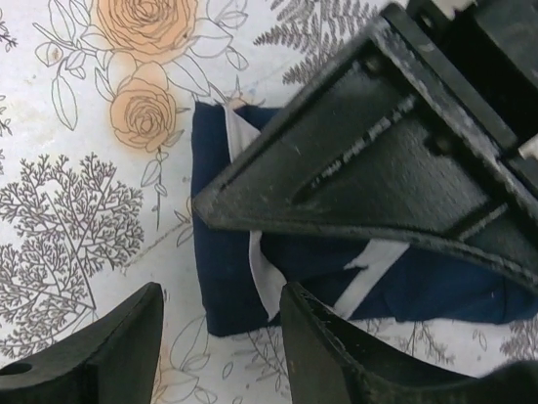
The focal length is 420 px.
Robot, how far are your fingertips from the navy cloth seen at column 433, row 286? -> 9.6 cm
